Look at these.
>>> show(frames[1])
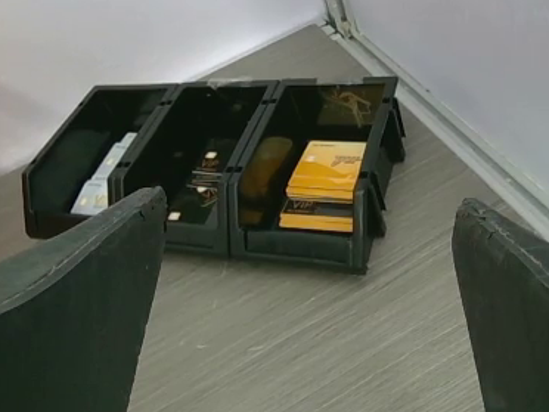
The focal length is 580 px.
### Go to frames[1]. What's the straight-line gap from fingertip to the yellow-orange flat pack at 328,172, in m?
The distance from the fingertips to the yellow-orange flat pack at 328,172 is 0.406 metres.

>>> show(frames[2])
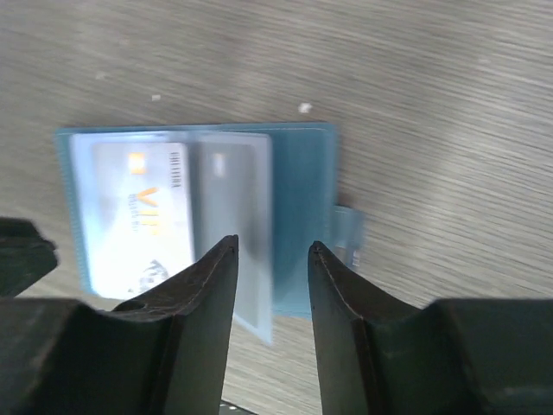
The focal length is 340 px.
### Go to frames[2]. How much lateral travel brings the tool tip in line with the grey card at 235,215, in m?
The arm's lateral step to align the jaws with the grey card at 235,215 is 0.020 metres to the left.

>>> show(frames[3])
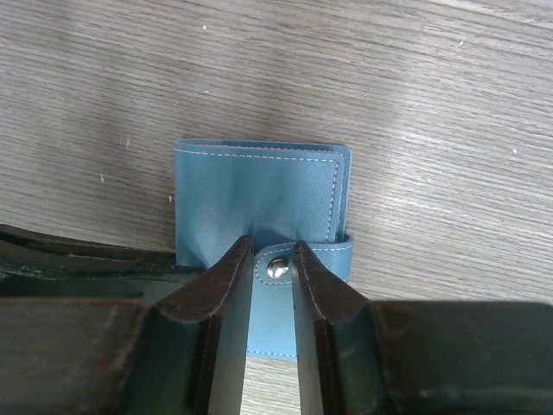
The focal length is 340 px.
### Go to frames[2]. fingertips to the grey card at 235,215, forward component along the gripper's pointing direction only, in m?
Along the tool axis, the grey card at 235,215 sits beyond the tool tip by 0.029 metres.

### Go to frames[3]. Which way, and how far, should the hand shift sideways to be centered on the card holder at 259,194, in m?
The off-center distance of the card holder at 259,194 from the gripper centerline is 0.005 metres to the left.

